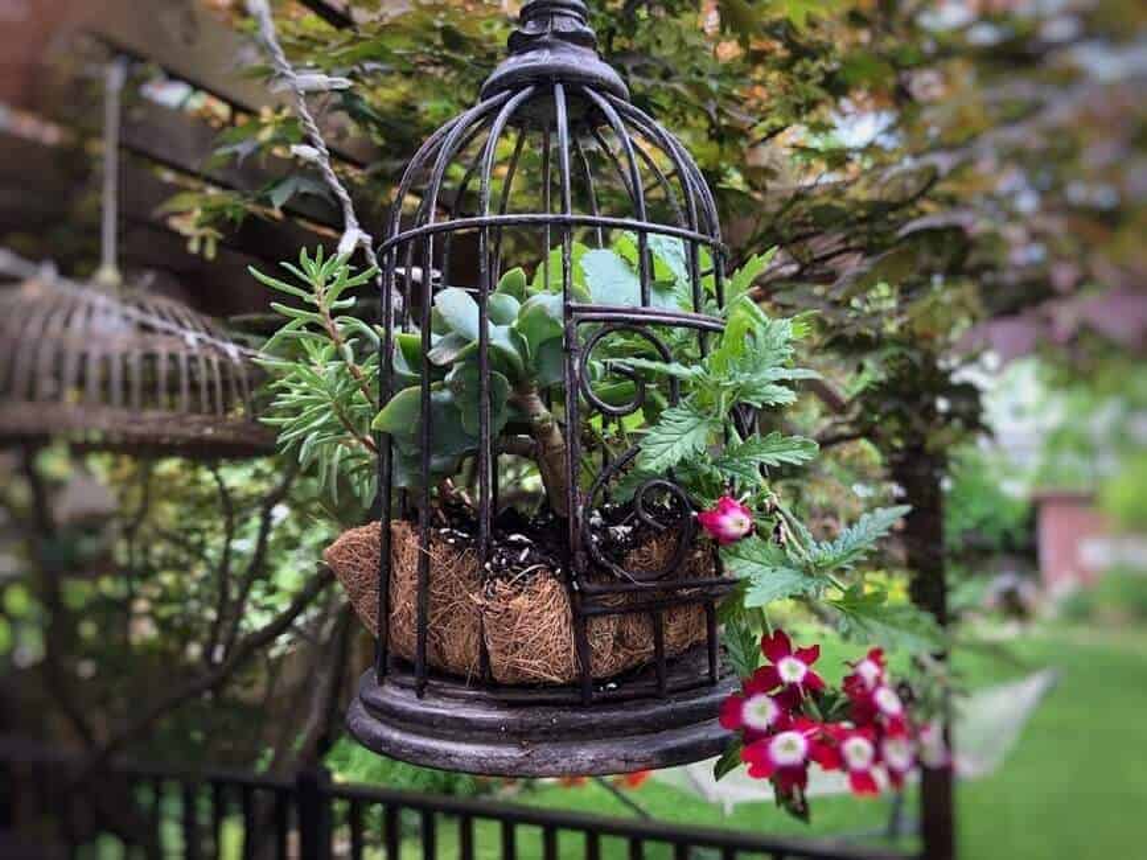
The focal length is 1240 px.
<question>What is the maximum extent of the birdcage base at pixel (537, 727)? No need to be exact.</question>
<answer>5 inches</answer>
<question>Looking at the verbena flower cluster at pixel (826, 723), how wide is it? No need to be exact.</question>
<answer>3 inches</answer>
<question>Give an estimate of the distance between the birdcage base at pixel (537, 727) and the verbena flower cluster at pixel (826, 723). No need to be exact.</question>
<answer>4 inches</answer>
